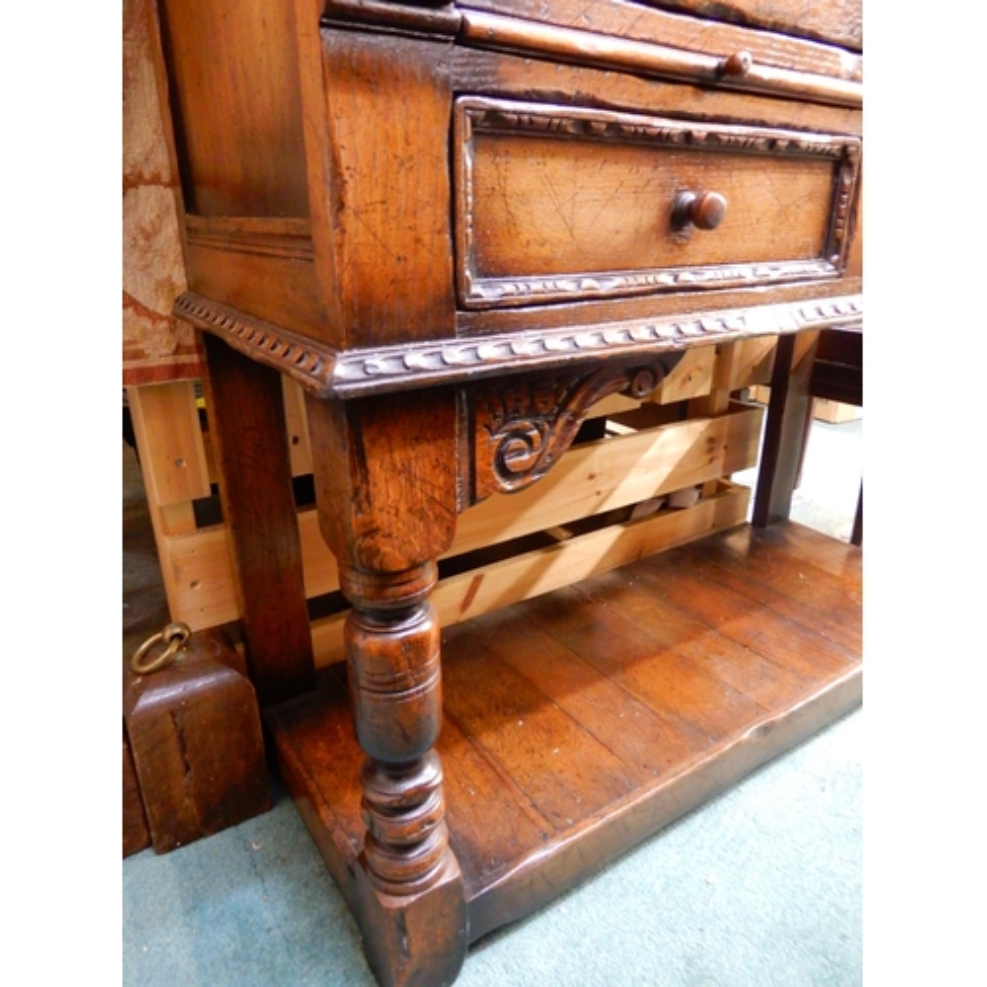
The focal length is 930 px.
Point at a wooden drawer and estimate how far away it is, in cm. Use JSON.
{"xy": [628, 200], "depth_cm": 70.8}
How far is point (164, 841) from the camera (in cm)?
96.7
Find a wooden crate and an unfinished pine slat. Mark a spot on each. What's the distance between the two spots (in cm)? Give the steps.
Wooden crate: at (496, 528), depth ≈ 121.8 cm
Unfinished pine slat: at (492, 518), depth ≈ 120.6 cm
Offset in the image plane ≈ 1.4 cm
Depth offset = 121.8 - 120.6 = 1.2 cm
Total distance = √(offset in the image plane² + depth offset²) = √(1.4² + 1.2²) = 1.8 cm
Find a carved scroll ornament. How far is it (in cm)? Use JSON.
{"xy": [543, 419], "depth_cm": 71.6}
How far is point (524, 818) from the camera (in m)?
0.909
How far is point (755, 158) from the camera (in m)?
0.777
